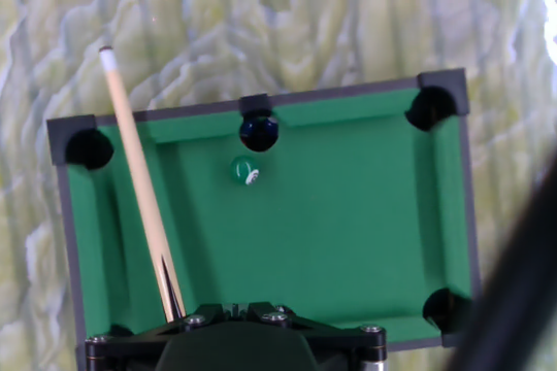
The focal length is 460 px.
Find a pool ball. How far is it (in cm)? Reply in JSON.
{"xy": [246, 172], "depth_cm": 39.3}
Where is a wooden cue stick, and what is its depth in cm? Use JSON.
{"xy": [140, 187], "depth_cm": 37.3}
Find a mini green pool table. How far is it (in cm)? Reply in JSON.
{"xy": [349, 226], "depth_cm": 40.7}
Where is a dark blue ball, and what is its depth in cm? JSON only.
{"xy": [259, 130], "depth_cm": 39.9}
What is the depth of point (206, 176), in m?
0.403
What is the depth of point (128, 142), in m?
0.372
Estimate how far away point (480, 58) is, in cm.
45.2
